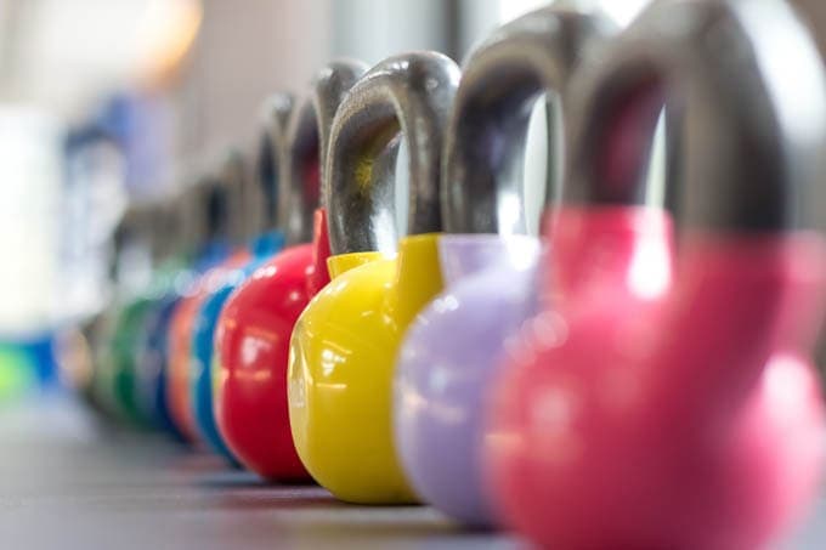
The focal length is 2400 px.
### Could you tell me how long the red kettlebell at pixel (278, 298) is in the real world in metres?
0.26 meters

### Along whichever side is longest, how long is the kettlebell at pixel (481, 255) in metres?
0.25 meters

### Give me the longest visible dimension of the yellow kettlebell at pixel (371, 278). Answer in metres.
0.25 meters

